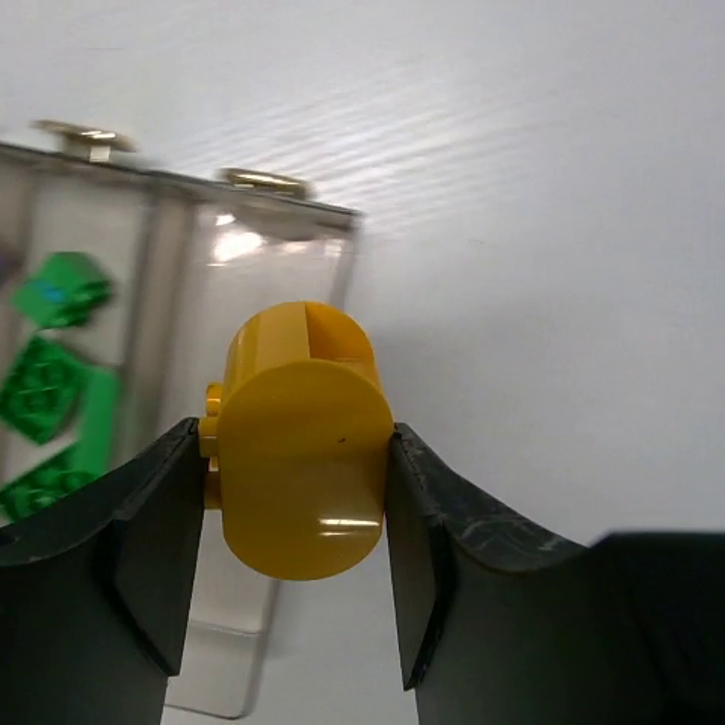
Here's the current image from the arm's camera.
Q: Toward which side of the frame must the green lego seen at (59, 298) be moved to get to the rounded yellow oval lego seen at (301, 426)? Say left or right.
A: right
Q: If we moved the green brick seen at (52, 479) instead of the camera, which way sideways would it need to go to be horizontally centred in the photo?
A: right
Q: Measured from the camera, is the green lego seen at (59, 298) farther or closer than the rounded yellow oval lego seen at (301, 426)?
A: farther
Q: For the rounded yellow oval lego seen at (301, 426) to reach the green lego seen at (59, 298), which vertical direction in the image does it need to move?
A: up
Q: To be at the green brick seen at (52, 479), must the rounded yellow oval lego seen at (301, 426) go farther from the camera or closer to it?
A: farther
